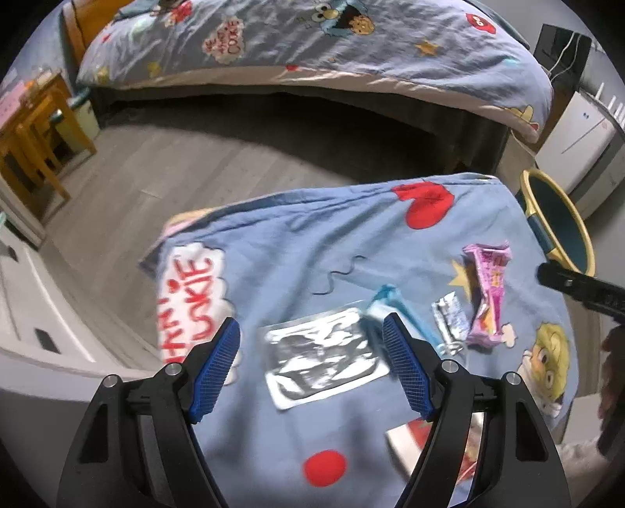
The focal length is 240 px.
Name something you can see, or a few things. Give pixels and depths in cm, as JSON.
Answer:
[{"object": "crinkled silver foil packet", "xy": [326, 358], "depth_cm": 17.8}]

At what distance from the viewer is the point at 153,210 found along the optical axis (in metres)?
0.525

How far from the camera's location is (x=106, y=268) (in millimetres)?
444

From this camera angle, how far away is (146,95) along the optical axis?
2.252ft

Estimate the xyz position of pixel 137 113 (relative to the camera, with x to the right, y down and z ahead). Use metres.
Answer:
(-0.863, -0.709, 0.781)

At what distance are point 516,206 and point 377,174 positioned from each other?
392 millimetres

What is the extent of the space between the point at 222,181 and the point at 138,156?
416 millimetres

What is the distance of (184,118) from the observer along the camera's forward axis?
2.367 feet

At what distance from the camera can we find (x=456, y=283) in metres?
0.222

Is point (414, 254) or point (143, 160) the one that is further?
point (143, 160)

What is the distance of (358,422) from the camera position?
0.160 metres

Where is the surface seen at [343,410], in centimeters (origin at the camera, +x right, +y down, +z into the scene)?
(2.4, 12.2, 16.4)

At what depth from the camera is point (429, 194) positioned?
10.17 inches

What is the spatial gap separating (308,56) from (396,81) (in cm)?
22.0

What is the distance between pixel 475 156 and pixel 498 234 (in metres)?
0.346

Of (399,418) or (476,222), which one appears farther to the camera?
(476,222)

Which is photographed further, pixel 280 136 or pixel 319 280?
pixel 280 136

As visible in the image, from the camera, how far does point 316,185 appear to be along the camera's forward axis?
578 mm
